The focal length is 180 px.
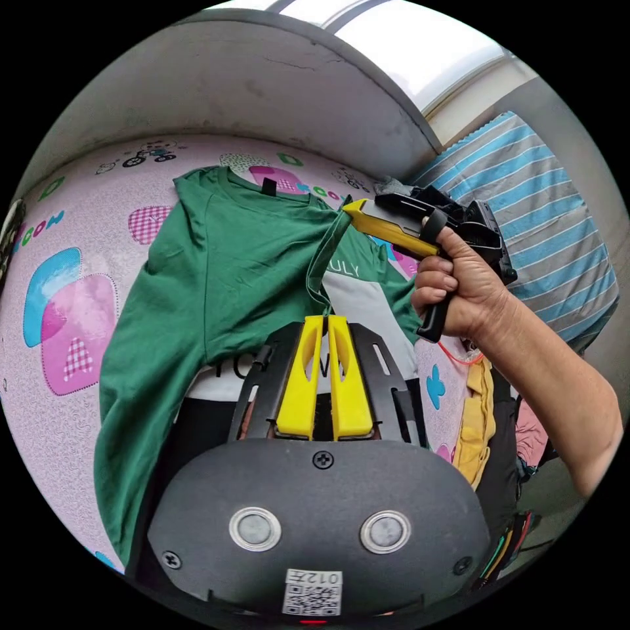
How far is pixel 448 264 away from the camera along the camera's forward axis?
145 mm

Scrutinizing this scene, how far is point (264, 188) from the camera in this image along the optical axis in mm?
261

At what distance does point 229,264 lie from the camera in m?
0.18

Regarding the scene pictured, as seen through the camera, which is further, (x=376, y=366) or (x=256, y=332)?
(x=256, y=332)

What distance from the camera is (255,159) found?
320 millimetres

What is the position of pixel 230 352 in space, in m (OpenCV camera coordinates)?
(-0.074, 0.028, 0.145)

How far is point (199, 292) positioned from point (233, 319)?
45 mm

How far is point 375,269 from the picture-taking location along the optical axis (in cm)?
32.5

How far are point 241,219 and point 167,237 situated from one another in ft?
0.34

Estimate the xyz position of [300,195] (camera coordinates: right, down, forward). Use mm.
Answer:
(-33, -243, 314)

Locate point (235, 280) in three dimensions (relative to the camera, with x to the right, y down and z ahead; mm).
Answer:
(-84, -40, 176)

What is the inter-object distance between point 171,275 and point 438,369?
456 millimetres

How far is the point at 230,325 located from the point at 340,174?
65.7 cm

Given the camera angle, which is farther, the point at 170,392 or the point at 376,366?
the point at 170,392

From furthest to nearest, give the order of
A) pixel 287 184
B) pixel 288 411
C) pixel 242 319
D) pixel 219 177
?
pixel 287 184 > pixel 219 177 > pixel 242 319 > pixel 288 411

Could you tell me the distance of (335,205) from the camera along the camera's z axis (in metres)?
0.38

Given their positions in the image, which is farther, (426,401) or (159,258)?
(426,401)

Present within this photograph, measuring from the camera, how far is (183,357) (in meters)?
0.12

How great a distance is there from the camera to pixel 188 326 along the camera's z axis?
135 millimetres

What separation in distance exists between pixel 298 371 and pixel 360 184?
0.74 metres

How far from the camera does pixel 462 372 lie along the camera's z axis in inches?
15.72

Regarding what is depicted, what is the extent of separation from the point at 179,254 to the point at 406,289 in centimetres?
37.3

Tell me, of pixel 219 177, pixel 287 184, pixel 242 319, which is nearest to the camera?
pixel 242 319
